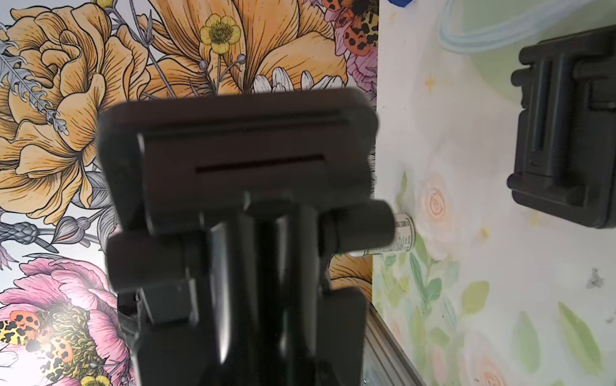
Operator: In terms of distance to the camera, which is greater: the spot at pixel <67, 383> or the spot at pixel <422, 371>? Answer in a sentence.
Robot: Of the spot at pixel <67, 383> and the spot at pixel <422, 371>, the camera is farther from the spot at pixel <67, 383>.
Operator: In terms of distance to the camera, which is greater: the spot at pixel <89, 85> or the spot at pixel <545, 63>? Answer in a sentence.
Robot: Of the spot at pixel <89, 85> and the spot at pixel <545, 63>, the camera is farther from the spot at pixel <89, 85>.
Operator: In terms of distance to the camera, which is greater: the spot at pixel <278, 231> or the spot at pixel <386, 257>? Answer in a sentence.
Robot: Of the spot at pixel <278, 231> and the spot at pixel <386, 257>, the camera is farther from the spot at pixel <386, 257>.
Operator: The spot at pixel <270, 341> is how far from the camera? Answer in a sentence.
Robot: From the viewpoint of this photo, the spot at pixel <270, 341> is 8.5cm away.
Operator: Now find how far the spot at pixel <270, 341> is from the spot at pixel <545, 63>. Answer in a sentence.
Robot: The spot at pixel <545, 63> and the spot at pixel <270, 341> sit about 25.6cm from each other.
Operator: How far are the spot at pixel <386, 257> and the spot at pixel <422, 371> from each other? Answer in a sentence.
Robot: The distance separating the spot at pixel <386, 257> and the spot at pixel <422, 371> is roughly 15.4cm.
